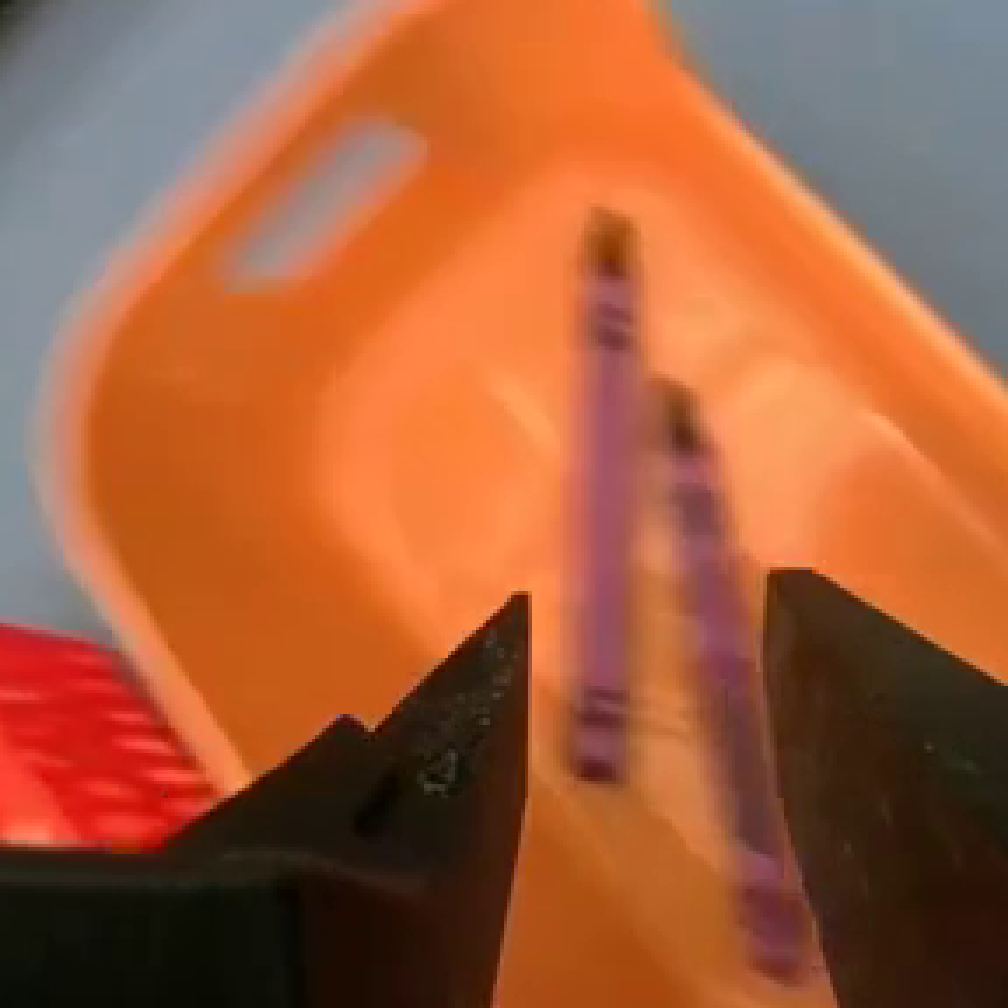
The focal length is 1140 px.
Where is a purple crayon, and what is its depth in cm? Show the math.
Position in the image: (771, 911)
Edge pixels: (669, 385), (785, 979)
Size in pixels = √((785 - 669)² + (979 - 385)²) = 605 px
Actual size ≈ 9.4 cm
Depth = focal length · actual size / size in pixels = 1140 · 9.4 / 605 = 17.7 cm
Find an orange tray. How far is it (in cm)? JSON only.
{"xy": [306, 460], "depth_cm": 20.0}
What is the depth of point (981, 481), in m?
0.17
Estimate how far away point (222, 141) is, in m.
0.22
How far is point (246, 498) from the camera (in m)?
0.19
